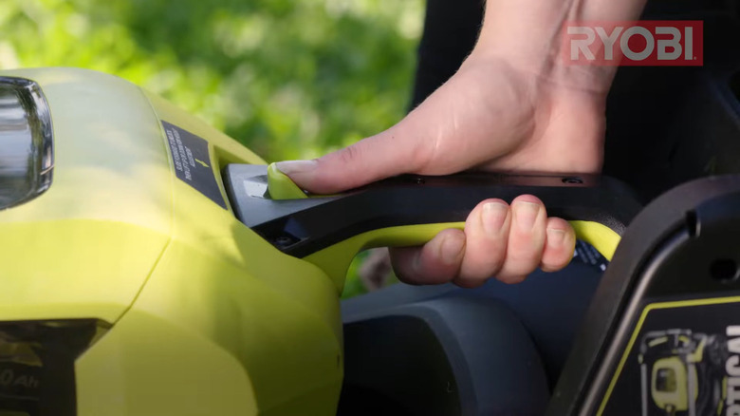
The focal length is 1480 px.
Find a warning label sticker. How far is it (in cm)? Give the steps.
Pixel: (193, 161)
Edge pixels: (163, 121), (224, 208)
Apparent size = sqrt((224 - 163)**2 + (208 - 121)**2) = 106 px
Actual size ~ 5.0 cm
Depth = focal length * actual size / apparent size = 1480 * 5.0 / 106 = 69.8 cm
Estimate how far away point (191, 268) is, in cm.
61.8
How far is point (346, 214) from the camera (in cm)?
68.5
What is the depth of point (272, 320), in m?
0.63
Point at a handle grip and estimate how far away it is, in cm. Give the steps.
Pixel: (415, 210)
Edge pixels: (238, 216), (639, 204)
Apparent size = sqrt((639 - 238)**2 + (216 - 204)**2) = 401 px
Actual size ~ 18.9 cm
Depth = focal length * actual size / apparent size = 1480 * 18.9 / 401 = 69.8 cm
